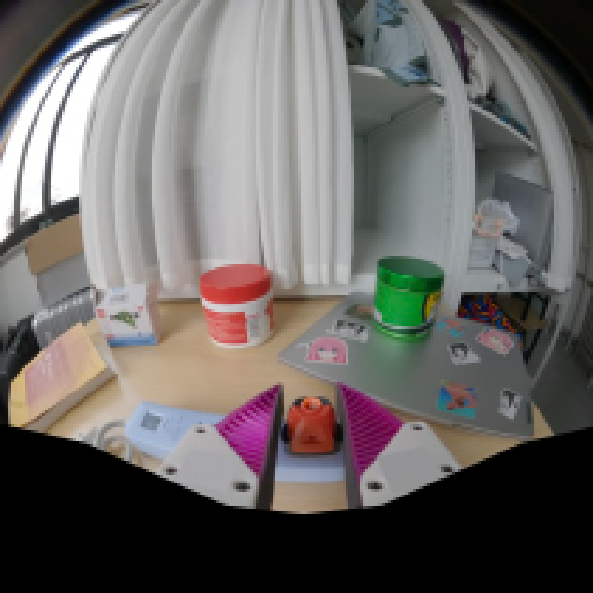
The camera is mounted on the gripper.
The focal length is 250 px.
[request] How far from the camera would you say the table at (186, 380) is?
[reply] About 25.4 centimeters from the camera.
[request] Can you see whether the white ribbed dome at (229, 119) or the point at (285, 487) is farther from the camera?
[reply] It would be the white ribbed dome at (229, 119).
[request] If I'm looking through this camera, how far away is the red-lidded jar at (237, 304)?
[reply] The depth is 28.4 centimeters.
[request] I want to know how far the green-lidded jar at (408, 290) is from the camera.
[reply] Close to 26.2 centimeters.
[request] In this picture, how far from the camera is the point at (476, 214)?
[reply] Roughly 39.4 centimeters.
